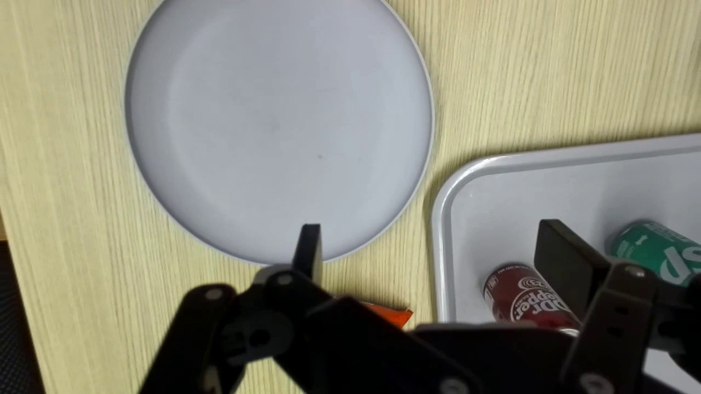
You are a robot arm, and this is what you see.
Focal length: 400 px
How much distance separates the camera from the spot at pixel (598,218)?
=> approx. 37.6 centimetres
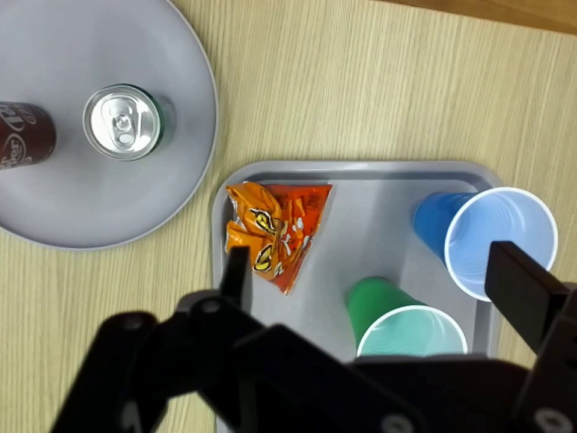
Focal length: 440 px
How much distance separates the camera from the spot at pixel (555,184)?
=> approx. 47.0 centimetres
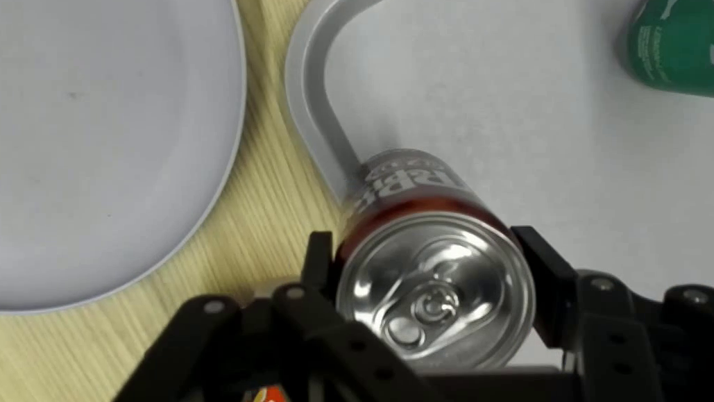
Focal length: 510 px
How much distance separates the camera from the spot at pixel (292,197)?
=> approx. 28.5 centimetres
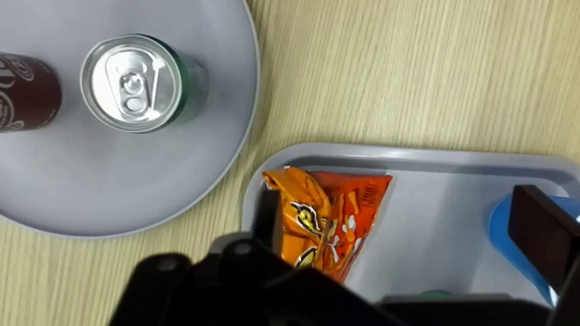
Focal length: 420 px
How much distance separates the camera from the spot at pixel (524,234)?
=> approx. 14.5 centimetres
